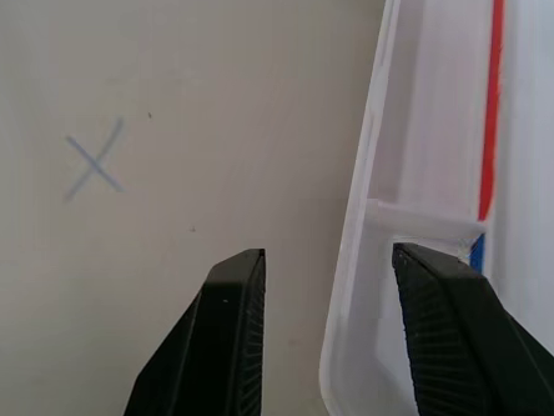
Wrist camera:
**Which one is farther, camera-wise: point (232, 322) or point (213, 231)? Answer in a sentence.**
Of point (232, 322) and point (213, 231), the camera is farther from point (213, 231).

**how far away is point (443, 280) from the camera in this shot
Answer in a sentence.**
From the lens, point (443, 280) is about 7.4 cm away.

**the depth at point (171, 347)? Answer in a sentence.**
The depth of point (171, 347) is 6.9 cm.

